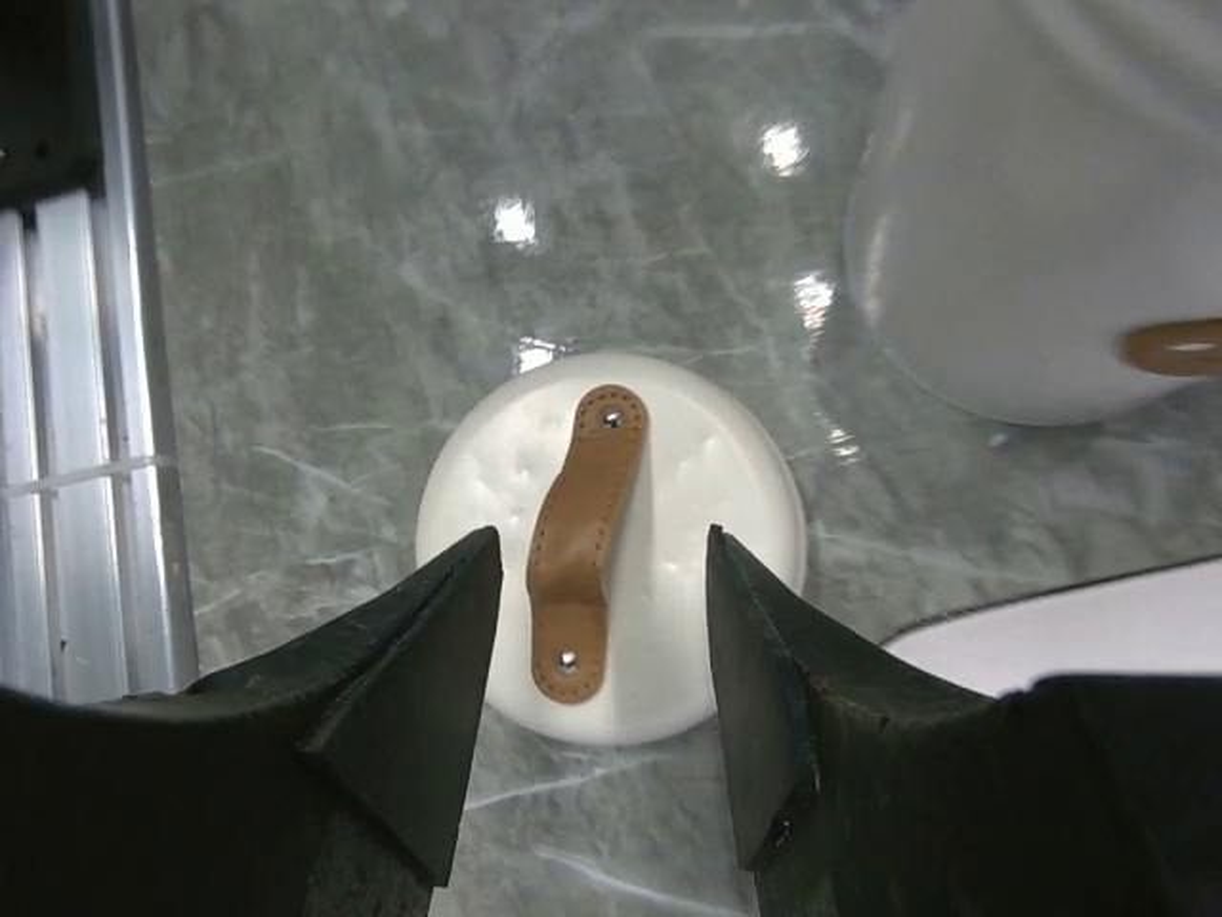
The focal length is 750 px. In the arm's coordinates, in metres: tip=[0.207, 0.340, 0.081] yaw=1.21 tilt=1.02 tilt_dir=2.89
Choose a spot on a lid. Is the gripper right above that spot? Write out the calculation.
Lid: pixel (736, 497)
Spot straight below the gripper: (638, 549)
Offset right in the image ≈ 0.025 m
Offset up in the image ≈ 0.014 m
Image right, in the arm's axes = (cos(yaw), sin(yaw)) = (cos(1.21), sin(1.21)) = (0.353, 0.936)
Image up, in the arm's axes = (-sin(yaw), cos(yaw)) = (-0.936, 0.353)
Move = offset right × image right + offset up × image up = 0.025 × (0.353, 0.936) + 0.014 × (-0.936, 0.353) = (-0.004, 0.028) m
Goal = tip + move = (0.207, 0.340) + (-0.004, 0.028) = (0.203, 0.368) m
Length of the move = √((-0.004)² + 0.028²) = 0.028 m
Lined up (within 0.02 m)? 0.028 ≥ 0.02, so no
